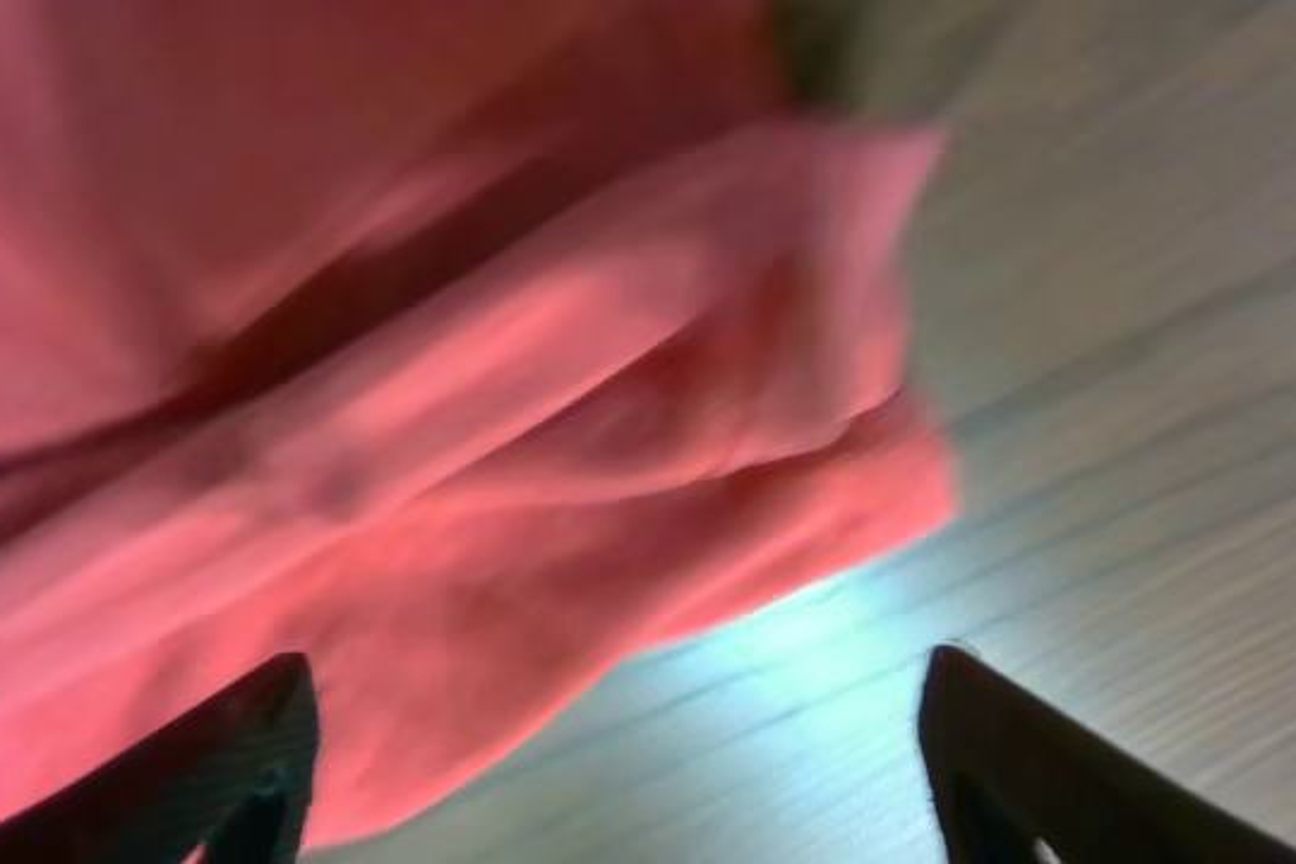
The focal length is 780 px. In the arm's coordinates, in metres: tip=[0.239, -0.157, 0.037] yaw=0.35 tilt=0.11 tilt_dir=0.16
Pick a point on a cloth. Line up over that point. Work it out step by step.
Cloth: pixel (332, 382)
Spot straight below the gripper: (585, 525)
Error right in the image ≈ -0.037 m
Error up in the image ≈ 0.029 m
Image right, in the arm's axes = (cos(yaw), sin(yaw)) = (cos(0.35), sin(0.35)) = (0.939, 0.343)
Image up, in the arm's axes = (-sin(yaw), cos(yaw)) = (-0.343, 0.939)
Move = error right × image right + error up × image up = -0.037 × (0.939, 0.343) + 0.029 × (-0.343, 0.939) = (-0.045, 0.015) m
New position = tip + move = (0.239, -0.157) + (-0.045, 0.015) = (0.194, -0.142) m
Length of the move = √((-0.045)² + 0.015²) = 0.047 m
Lined up before the move (within 0.02 m)? 0.047 ≥ 0.02, so no
